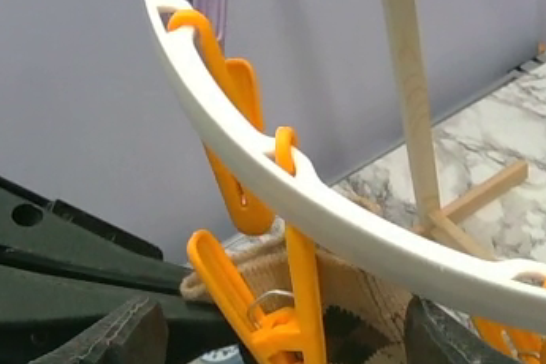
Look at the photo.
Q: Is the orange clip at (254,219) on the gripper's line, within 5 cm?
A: Yes
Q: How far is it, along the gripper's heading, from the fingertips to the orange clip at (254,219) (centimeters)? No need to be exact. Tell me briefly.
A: About 6 cm, forward only.
